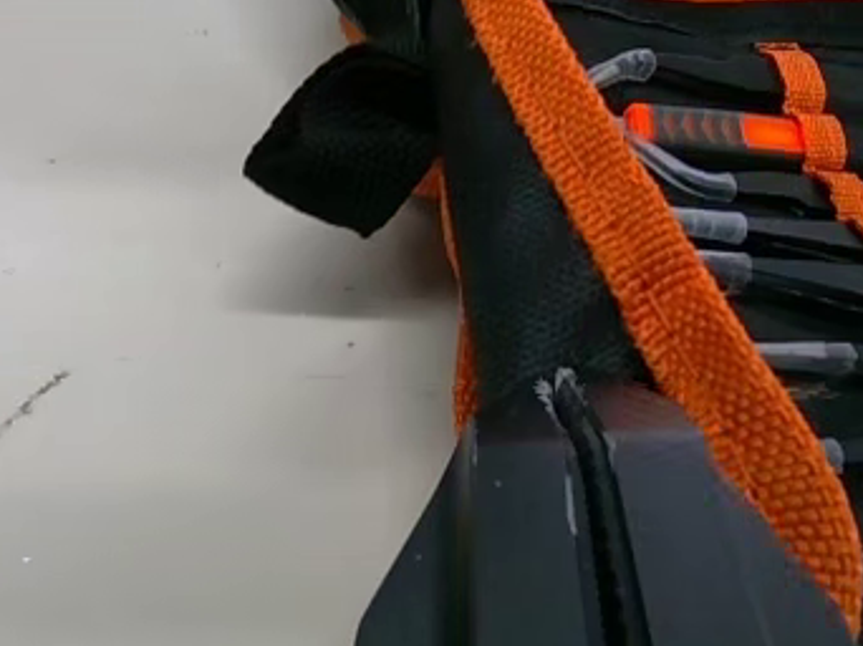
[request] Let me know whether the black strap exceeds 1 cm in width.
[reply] yes
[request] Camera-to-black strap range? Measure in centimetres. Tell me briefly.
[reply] The depth is 14.5 cm.
